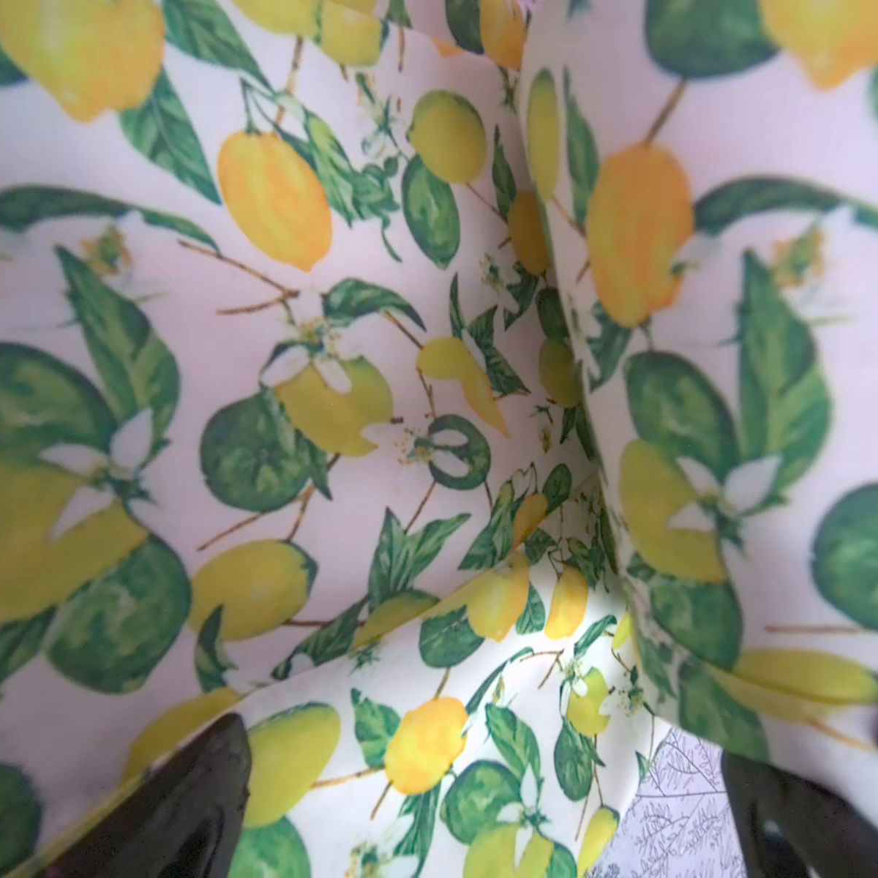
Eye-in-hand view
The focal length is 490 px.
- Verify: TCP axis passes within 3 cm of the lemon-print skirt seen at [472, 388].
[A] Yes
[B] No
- [B]
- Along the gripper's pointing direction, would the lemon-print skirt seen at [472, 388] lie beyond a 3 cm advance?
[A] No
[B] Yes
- [B]
